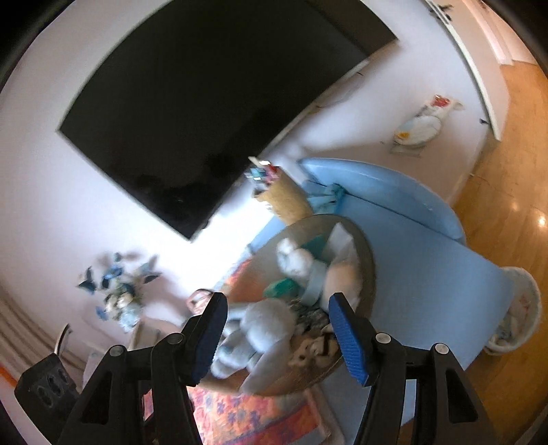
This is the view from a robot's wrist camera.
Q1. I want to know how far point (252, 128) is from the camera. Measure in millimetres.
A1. 432 mm or so.

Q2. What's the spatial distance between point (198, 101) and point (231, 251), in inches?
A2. They're about 17.6 in apart.

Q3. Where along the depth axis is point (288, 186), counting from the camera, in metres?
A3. Maybe 0.442 m.

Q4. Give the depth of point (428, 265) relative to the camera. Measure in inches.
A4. I'd estimate 8.3 in.

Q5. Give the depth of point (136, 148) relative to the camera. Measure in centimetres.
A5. Maybe 37.4 cm.

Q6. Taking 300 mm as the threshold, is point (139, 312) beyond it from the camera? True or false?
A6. True

